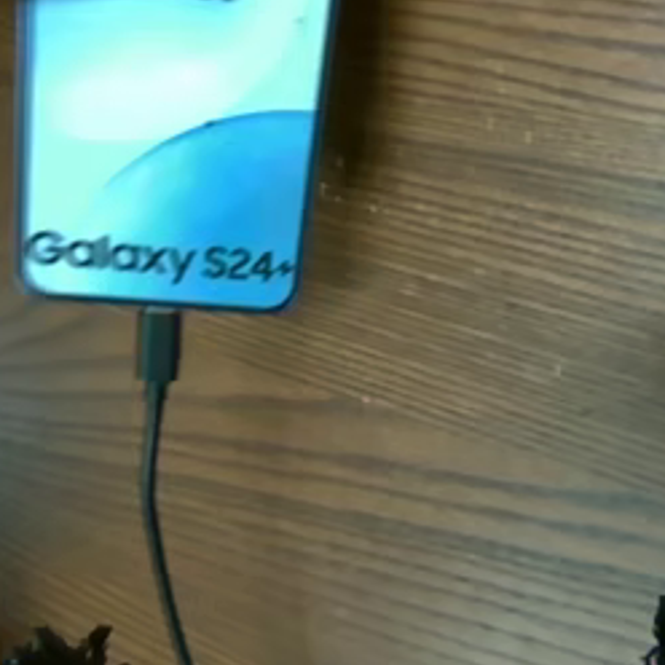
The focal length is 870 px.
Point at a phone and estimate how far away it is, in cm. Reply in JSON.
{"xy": [170, 76], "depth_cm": 21.0}
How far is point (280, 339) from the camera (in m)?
0.31
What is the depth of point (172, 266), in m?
0.22
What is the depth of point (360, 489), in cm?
30.8
